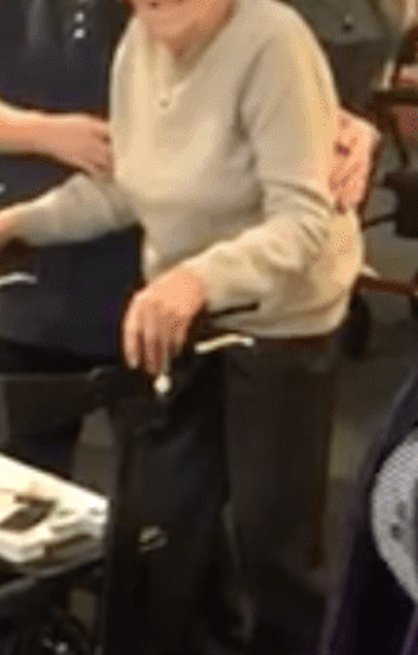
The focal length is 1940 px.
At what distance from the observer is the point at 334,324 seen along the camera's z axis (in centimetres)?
256

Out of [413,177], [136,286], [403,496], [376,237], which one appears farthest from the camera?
[376,237]

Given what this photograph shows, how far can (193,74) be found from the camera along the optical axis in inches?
96.1

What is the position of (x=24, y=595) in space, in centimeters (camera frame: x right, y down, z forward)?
(-23, 33, 243)

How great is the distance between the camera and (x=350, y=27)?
21.3 feet

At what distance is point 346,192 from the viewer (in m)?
2.49

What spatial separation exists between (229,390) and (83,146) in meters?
0.42

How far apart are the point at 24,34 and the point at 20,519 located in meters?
0.70

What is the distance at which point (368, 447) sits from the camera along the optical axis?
4.47ft

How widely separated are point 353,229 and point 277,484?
1.16ft

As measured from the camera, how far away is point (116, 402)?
2.37 metres

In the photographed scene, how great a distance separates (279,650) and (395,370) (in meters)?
2.67

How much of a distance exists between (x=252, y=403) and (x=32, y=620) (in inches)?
15.3

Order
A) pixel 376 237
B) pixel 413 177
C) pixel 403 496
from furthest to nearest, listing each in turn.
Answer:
pixel 376 237 > pixel 413 177 > pixel 403 496

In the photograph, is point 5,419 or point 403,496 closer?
point 403,496

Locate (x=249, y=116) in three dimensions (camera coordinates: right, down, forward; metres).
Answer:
(0.05, -0.26, 2.40)

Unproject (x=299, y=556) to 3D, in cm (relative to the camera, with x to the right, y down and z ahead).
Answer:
(12, 30, 255)

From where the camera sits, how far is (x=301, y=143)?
2.37 meters

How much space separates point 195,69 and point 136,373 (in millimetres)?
397

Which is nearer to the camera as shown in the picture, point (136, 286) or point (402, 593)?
point (402, 593)

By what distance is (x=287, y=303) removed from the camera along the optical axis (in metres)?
2.47

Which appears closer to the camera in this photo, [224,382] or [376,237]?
[224,382]

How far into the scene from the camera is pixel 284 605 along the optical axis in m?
2.56
